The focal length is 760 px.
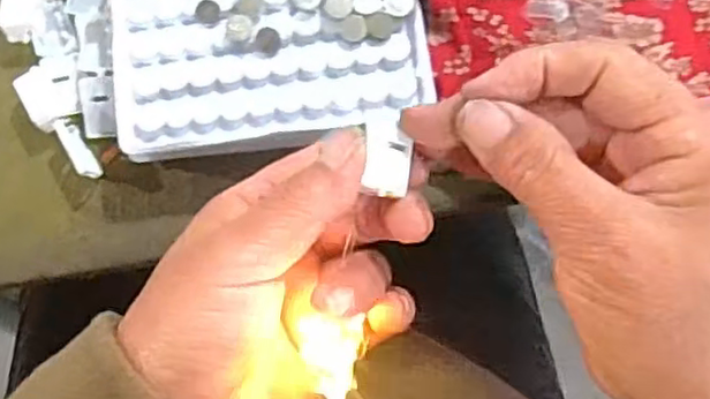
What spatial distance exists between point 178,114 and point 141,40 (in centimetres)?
3.7

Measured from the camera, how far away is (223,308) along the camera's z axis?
9.05 inches

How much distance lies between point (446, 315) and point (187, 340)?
361 mm

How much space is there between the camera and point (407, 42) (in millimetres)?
317

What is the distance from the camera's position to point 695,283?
0.23 metres

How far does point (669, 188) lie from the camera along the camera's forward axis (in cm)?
23.1

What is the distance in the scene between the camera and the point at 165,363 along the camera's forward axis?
8.91 inches

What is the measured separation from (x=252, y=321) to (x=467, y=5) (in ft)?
0.57

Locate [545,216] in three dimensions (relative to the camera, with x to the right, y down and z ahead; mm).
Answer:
(55, 4, 235)

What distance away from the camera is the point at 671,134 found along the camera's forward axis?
23.1 centimetres

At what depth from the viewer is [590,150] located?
0.25 m

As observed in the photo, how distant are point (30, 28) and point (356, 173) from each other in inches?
7.09

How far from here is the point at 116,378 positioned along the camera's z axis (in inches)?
8.72

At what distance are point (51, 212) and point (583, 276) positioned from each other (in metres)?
0.22

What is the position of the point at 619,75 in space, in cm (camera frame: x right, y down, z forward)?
(7.6, -3.7, 23.4)

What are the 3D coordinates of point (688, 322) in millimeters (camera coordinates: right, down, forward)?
(91, 33, 226)

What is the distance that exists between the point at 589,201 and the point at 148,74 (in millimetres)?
181

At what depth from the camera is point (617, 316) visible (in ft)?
0.76
